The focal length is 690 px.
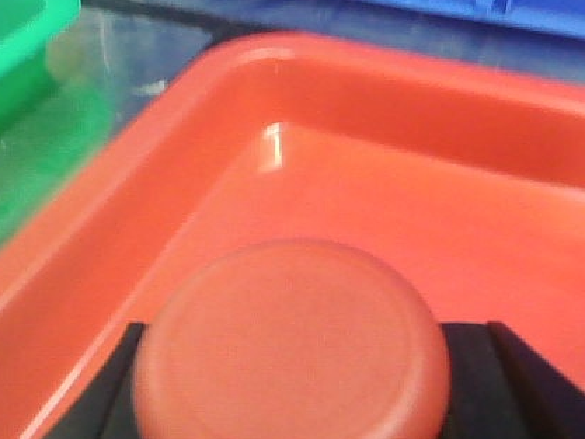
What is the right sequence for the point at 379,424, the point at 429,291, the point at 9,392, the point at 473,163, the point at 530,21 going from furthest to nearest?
1. the point at 530,21
2. the point at 473,163
3. the point at 429,291
4. the point at 9,392
5. the point at 379,424

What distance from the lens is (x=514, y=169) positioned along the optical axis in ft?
0.79

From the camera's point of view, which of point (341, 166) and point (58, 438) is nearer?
point (58, 438)

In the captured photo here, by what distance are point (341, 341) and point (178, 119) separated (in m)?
0.16

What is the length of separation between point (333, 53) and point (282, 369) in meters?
0.19

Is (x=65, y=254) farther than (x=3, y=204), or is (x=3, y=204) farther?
(x=3, y=204)

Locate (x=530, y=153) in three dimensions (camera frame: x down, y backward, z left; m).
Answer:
(-0.023, -0.235, -0.082)

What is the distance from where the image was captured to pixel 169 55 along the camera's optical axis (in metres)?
0.32

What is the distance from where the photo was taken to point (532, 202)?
23.5cm

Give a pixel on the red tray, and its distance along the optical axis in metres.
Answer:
[289,156], 0.258 metres

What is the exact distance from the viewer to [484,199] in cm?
23.7

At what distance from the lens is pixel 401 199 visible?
0.785 ft

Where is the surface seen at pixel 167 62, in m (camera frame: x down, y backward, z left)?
(-0.071, -0.314, 0.056)

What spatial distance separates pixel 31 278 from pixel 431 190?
13.2 cm

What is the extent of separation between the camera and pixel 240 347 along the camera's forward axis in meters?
0.09

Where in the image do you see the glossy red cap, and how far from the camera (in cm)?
(292, 380), 8.3 cm

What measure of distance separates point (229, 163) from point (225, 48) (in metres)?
0.04

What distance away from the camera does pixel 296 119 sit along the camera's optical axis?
10.45 inches

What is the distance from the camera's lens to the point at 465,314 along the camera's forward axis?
8.09 inches
